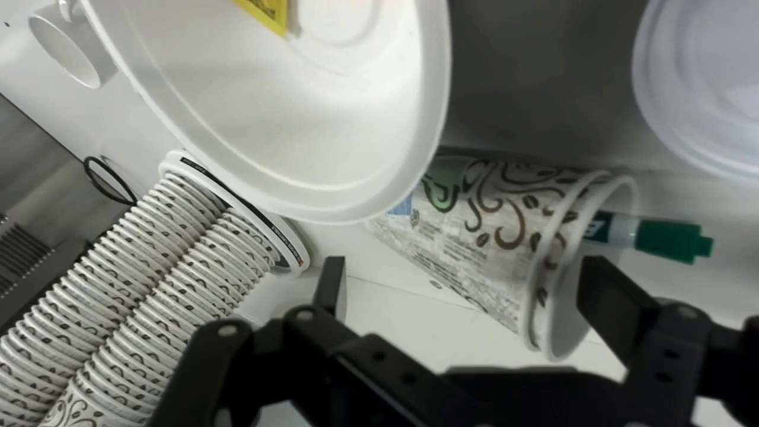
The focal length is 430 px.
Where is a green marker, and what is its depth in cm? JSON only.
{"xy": [670, 239], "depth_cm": 18.3}
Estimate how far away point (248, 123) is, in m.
0.20
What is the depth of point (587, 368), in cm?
33.2
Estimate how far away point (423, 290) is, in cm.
46.2
